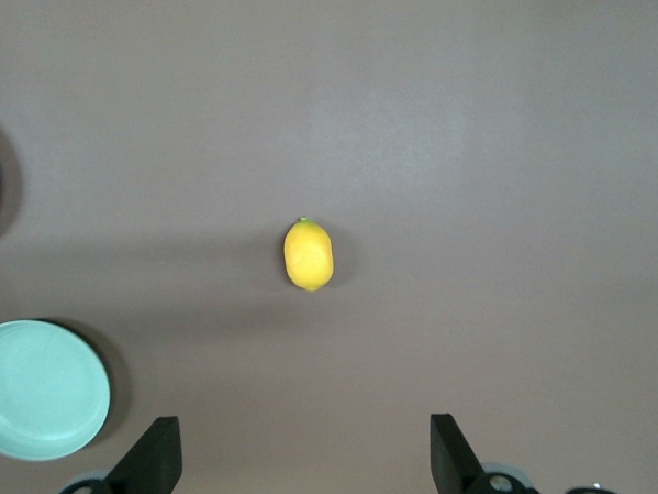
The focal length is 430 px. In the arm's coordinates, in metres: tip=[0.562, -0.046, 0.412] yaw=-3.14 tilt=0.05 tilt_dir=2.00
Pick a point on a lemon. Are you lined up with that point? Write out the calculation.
Lemon: pixel (309, 254)
Spot straight below the gripper: (316, 267)
Gap right in the picture ≈ -0.008 m
Gap up in the picture ≈ 0.016 m
Picture right, in the arm's axes = (cos(yaw), sin(yaw)) = (cos(-3.14), sin(-3.14)) = (-1.000, -0.002)
Picture up, in the arm's axes = (-sin(yaw), cos(yaw)) = (0.002, -1.000)
Move = gap right × picture right + gap up × picture up = -0.008 × (-1.000, -0.002) + 0.016 × (0.002, -1.000) = (0.008, -0.016) m
Goal = tip + move = (0.562, -0.046) + (0.008, -0.016) = (0.570, -0.062) m
Distance to move = √(0.008² + (-0.016)²) = 0.018 m
Lined up (within 0.02 m)? 0.018 < 0.02, so yes
